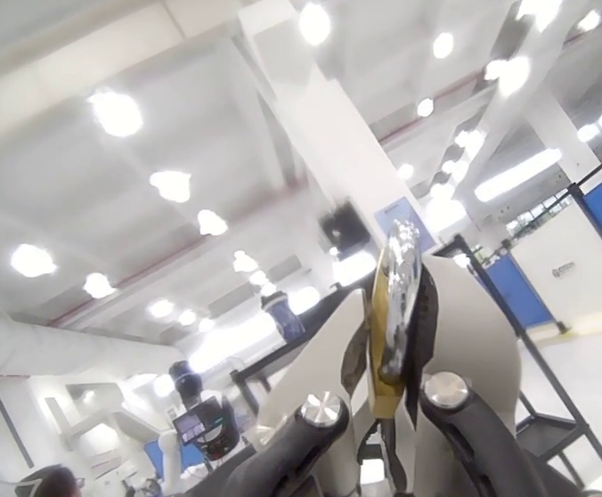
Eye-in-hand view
Say the depth of the point at 4,183. Measure in centimeters.
around 533 centimetres
Compute the depth of the point at 109,98 in camera coordinates. Measure in centimeters.
around 498 centimetres
I'd like the distance from the camera to the point at 61,175. Measure in centimeters.
around 558 centimetres
How far back from the lens is the point at 585,284, in centimeters?
around 323 centimetres
